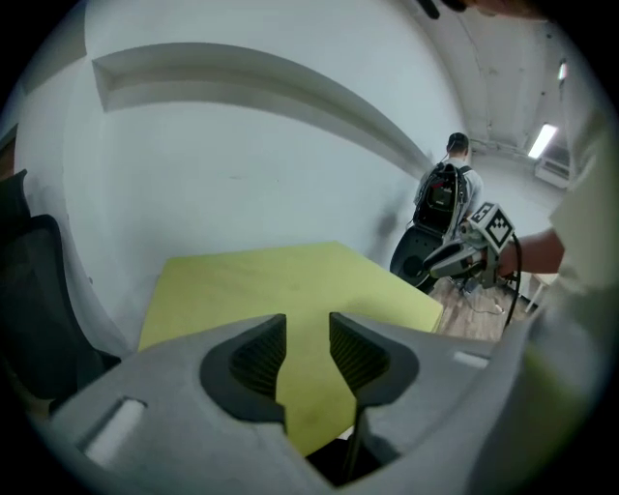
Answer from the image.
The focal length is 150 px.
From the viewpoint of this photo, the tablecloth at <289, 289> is 0.40 metres away.
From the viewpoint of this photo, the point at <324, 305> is 0.36 metres away.
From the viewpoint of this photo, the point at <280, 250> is 0.61 metres away.
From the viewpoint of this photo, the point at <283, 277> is 0.44 metres away.
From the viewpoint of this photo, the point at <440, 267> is 0.22 metres away.
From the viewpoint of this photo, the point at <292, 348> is 0.24 metres away.
